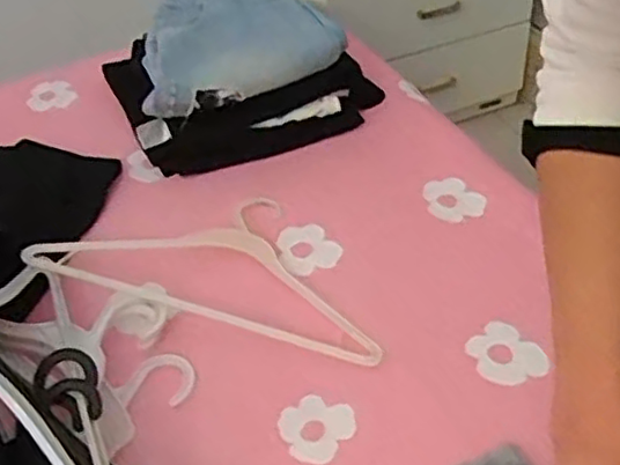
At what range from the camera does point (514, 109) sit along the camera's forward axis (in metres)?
1.791

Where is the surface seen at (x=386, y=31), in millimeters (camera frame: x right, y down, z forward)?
(161, -419, 1535)

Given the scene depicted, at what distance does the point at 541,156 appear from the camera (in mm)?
404

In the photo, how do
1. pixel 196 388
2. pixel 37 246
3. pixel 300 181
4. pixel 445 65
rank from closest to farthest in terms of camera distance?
pixel 196 388, pixel 37 246, pixel 300 181, pixel 445 65

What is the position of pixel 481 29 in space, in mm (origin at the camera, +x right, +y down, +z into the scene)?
(397, -470, 1688)

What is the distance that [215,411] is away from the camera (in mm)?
698

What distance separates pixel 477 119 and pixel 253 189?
40.76 inches

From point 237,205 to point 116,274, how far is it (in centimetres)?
16.9

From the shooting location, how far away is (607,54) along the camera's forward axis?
0.372 meters

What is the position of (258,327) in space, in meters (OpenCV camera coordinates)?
(-0.051, 0.095, 0.743)

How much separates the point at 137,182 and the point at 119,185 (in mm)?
28

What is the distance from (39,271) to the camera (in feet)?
2.594

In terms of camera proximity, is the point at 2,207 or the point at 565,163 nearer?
the point at 565,163

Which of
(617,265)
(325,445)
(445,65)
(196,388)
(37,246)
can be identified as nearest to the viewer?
(617,265)

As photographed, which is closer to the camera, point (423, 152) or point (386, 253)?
point (386, 253)

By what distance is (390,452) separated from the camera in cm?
68.7

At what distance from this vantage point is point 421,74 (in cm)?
164.6

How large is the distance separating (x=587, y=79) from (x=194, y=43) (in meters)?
0.663

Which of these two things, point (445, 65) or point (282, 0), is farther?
point (445, 65)

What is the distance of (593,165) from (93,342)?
20.19 inches

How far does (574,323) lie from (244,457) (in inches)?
14.86

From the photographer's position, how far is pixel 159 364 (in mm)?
724

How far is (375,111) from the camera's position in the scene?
1025 mm
